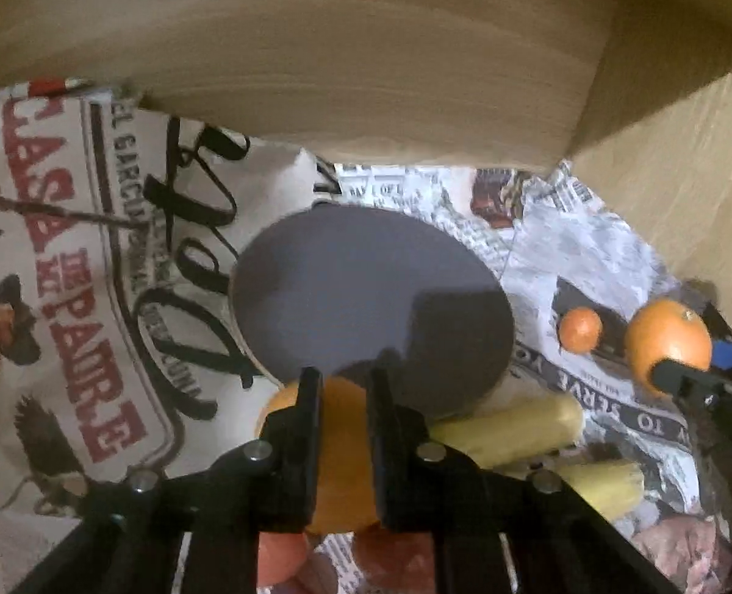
Q: Estimate the distance between the camera and the dark round plate at (371, 300). (Use 'can't see it' if it's out of view.)
A: Approx. 10.6 inches.
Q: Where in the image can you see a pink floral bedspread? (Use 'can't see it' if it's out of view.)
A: can't see it
Q: Do you have the small mandarin in sight?
A: Yes.
Q: Tell me: the spot at (119, 101) or the spot at (268, 501), which is nearer the camera?
A: The spot at (268, 501).
